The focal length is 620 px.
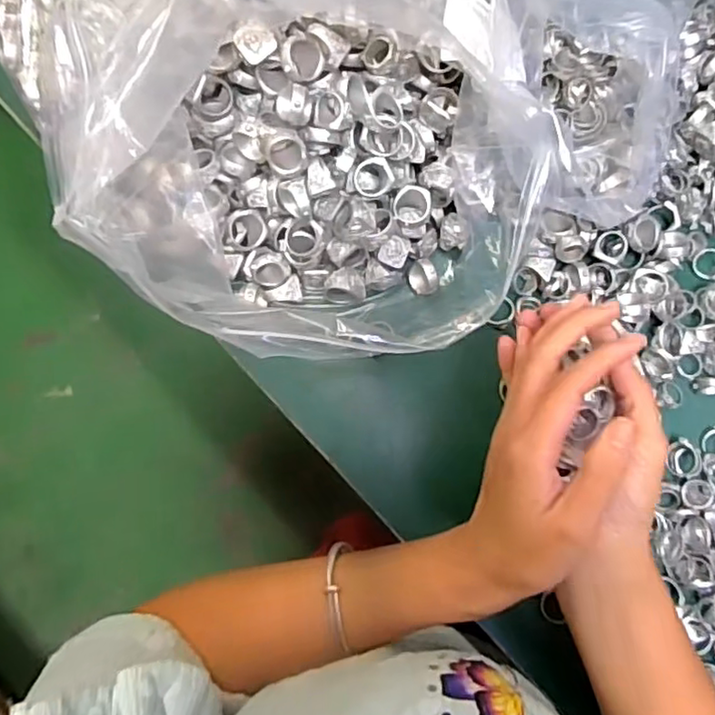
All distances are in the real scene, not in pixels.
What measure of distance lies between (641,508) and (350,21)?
328 mm

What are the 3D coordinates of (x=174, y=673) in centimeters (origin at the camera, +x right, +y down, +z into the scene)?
(-6.8, 11.9, 24.4)

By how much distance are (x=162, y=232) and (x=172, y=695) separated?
0.269m

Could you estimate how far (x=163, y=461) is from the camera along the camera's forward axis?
1144mm

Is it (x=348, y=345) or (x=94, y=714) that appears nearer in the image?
(x=94, y=714)

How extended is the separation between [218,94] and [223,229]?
92 millimetres

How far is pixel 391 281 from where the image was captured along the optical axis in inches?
16.95

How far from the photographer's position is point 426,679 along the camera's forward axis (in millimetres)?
266

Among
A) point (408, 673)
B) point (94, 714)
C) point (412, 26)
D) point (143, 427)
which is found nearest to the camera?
point (94, 714)

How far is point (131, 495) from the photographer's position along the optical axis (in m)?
1.152

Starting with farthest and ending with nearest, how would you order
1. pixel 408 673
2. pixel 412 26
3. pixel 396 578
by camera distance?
pixel 412 26
pixel 396 578
pixel 408 673

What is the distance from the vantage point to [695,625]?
409 millimetres

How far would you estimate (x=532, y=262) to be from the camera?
43.6cm

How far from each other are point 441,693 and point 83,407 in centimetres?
104.0

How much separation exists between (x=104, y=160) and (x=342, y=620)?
0.879 feet

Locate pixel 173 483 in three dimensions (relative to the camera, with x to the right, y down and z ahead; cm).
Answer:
(-32.2, 22.1, 113.6)

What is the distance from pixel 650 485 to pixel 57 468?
109.1 cm

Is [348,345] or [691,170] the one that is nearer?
[348,345]

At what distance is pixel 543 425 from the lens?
0.277 meters

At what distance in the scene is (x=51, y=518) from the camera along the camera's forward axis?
113.8 centimetres

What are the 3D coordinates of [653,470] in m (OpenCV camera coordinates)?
(0.148, 0.055, 0.298)

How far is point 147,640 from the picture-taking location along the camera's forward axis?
331 millimetres
